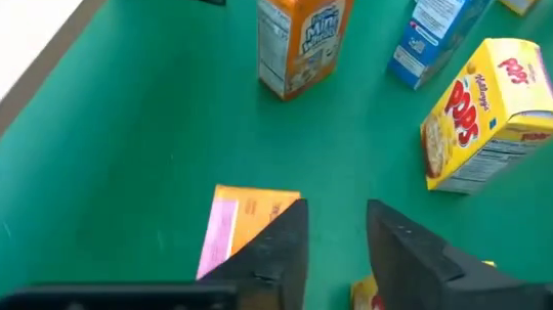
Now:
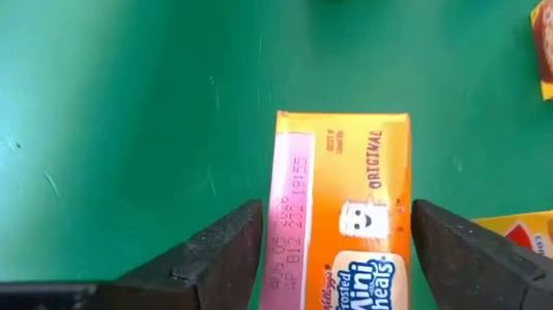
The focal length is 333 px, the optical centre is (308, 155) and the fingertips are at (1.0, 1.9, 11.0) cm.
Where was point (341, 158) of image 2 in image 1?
[256, 220]
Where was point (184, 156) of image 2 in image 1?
[139, 216]
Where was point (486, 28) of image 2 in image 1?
[389, 134]
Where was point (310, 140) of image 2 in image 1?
[235, 206]
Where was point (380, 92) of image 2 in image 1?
[308, 177]
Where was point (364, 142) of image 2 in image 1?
[269, 208]
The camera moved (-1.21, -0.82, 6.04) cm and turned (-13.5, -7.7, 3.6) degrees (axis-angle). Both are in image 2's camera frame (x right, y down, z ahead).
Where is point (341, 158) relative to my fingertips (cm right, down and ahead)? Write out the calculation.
In image 1: (256, 220)
Lens distortion: small
Without the rotation = (256, 220) rotated by (13.5, 7.7, -3.6) degrees = (303, 142)
Shift in x = 303 − 341 = -38 px
Pixels from centre = 303 − 308 = -5 px
Depth = (focal length × move right − pixels from centre × move ahead) ÷ shift = (333 × (-1.21) − (-5) × 6.04) ÷ (-38) = (-402.93 − (-30.2)) ÷ (-38) = -372.73 ÷ (-38) = 9.8 cm
Right of the camera = (x − centre x) × depth ÷ focal length = (341 − 308) × 9.8 ÷ 333 = 1.0 cm
Down from the camera = (y − centre y) × depth ÷ focal length = (158 − 155) × 9.8 ÷ 333 = 0.1 cm
Offset = (right, down, depth) − fingertips = (1.0, 0.1, 9.8) − (1.0, 1.9, 11.0) = (0.0, -1.8, -1.2) cm
Is that point where the fingertips would close? no
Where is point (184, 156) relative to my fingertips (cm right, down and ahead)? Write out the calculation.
In image 1: (139, 216)
Lens distortion: small, but the shift is too small to rely on once the turn is undone
Depth ≈ 22.7 cm
Right of the camera = (x − centre x) × depth ÷ focal length = (184 − 308) × 22.7 ÷ 333 = -8.5 cm
Down from the camera = (y − centre y) × depth ÷ focal length = (156 − 155) × 22.7 ÷ 333 = 0.1 cm
Offset = (right, down, depth) − fingertips = (-8.5, 0.1, 22.7) − (1.0, 1.9, 11.0) = (-9.5, -1.8, 11.7) cm
Is that point where the fingertips would close? no
